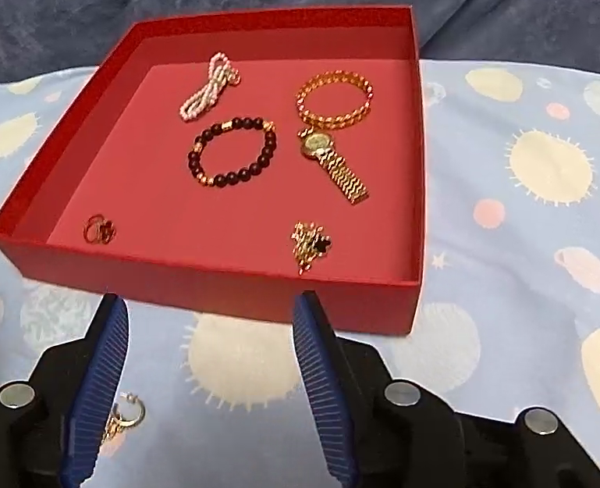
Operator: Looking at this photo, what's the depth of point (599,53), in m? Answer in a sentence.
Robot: It's about 0.661 m away.
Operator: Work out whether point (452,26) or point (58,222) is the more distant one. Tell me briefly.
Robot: Point (452,26), I'd say.
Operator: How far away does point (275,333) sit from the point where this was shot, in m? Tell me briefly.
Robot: 0.244 m or so.
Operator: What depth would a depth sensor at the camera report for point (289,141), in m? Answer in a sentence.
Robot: Point (289,141) sits about 0.326 m away.
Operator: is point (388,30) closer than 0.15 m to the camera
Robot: nope
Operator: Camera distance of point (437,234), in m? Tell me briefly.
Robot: Close to 0.270 m.
